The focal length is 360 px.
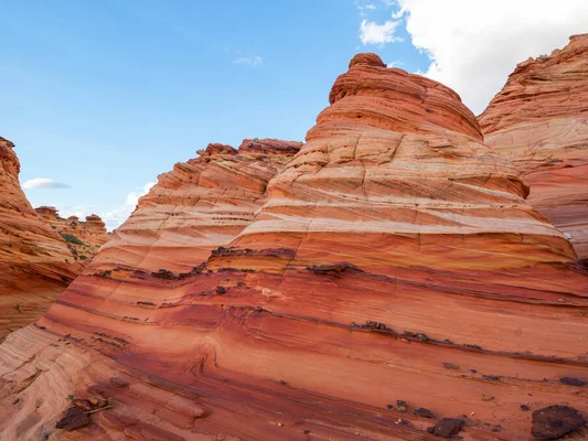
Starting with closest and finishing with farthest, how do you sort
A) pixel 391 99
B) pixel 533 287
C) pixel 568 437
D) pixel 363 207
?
pixel 568 437
pixel 533 287
pixel 363 207
pixel 391 99

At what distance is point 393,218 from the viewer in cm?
823

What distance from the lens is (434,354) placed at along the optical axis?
6069 mm

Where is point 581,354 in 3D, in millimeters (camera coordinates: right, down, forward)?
(4398, 2047, 5578)

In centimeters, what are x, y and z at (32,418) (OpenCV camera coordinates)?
(-581, 440, 782)

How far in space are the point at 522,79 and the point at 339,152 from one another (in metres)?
22.3

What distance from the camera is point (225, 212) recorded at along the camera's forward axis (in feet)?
47.2

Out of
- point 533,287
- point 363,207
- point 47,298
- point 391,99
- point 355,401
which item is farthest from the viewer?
point 47,298

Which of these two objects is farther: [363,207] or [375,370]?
[363,207]

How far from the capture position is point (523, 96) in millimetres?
24523

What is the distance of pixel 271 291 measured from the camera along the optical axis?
7.84m

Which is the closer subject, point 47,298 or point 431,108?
point 431,108

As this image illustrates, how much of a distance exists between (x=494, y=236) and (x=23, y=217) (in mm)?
22461

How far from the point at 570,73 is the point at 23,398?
31611mm

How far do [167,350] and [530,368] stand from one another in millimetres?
7250

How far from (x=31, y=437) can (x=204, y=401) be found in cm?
390

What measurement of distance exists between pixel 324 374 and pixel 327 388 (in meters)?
0.26

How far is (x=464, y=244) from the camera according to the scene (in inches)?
296

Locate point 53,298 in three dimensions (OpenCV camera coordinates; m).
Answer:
(-13.18, 4.26, 19.32)

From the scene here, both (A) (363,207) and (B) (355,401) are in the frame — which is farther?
(A) (363,207)

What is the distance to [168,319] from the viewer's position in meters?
9.45

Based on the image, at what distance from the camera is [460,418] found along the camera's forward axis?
503 cm

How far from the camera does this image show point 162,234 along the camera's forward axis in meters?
14.4
